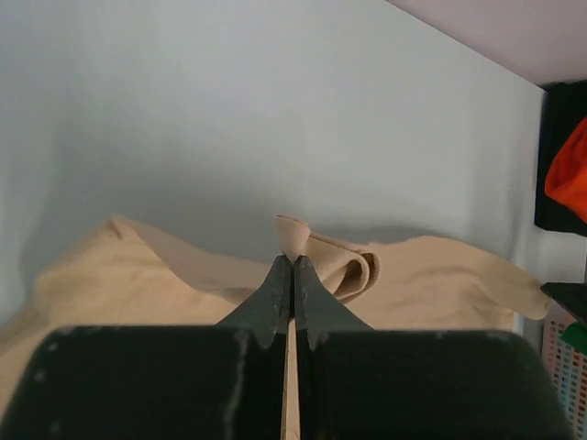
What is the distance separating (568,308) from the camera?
0.468 m

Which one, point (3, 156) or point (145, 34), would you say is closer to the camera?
point (3, 156)

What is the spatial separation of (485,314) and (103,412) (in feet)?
1.902

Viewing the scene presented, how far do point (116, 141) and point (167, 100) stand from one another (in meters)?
0.050

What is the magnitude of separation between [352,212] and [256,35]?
193 millimetres

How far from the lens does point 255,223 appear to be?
0.321 metres

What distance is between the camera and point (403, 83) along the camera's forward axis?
0.415m

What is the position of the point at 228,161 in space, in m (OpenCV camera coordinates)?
(-0.058, -0.052, 0.306)

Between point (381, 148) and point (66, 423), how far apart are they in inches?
15.77

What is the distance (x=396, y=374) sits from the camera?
3.2 cm

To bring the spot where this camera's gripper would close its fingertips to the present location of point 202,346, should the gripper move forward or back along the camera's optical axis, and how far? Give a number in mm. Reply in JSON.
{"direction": "back", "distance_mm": 116}

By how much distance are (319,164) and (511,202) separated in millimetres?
371

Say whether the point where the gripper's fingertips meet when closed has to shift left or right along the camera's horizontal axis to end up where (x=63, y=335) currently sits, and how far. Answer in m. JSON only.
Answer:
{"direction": "left", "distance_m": 0.021}

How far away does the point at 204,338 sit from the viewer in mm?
34

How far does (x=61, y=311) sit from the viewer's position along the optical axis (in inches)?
9.30

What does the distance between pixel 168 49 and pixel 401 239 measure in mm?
309

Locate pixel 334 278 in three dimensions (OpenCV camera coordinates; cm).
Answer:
(1.7, 2.5, 16.2)

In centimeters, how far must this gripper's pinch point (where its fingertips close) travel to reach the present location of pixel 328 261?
1.9

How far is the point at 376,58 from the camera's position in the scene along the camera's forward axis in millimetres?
391

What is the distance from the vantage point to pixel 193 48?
285mm

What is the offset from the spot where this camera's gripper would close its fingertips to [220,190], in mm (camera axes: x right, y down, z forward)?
(-62, -45, 153)

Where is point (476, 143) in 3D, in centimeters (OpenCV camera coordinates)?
(25.2, -11.1, 49.8)

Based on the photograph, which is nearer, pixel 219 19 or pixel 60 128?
pixel 60 128

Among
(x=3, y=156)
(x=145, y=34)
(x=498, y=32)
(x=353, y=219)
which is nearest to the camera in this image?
(x=3, y=156)

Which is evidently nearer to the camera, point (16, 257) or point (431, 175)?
point (16, 257)

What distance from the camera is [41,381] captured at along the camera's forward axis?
3.1 centimetres

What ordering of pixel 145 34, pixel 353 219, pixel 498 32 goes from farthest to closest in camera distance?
pixel 498 32 → pixel 353 219 → pixel 145 34
